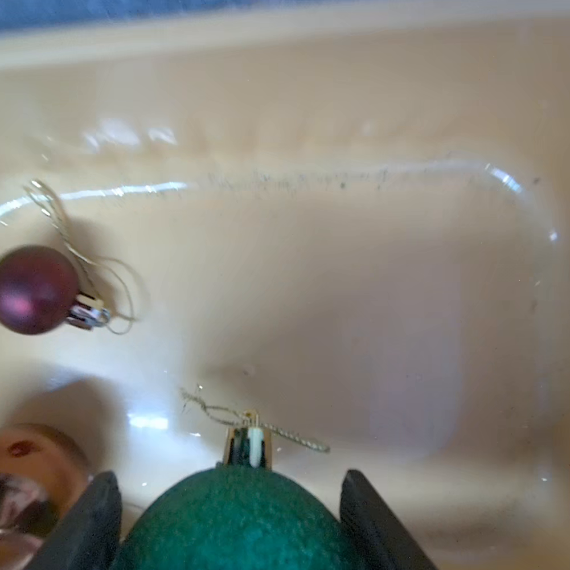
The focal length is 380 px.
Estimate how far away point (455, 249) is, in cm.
13.4
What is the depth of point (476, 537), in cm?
14.2
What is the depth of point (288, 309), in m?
0.138
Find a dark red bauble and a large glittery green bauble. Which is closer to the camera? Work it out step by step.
Dark red bauble: pixel (35, 277), depth ≈ 11.7 cm
Large glittery green bauble: pixel (236, 557), depth ≈ 6.4 cm
Compare the depths: 6.4 < 11.7
Closer to the camera: large glittery green bauble
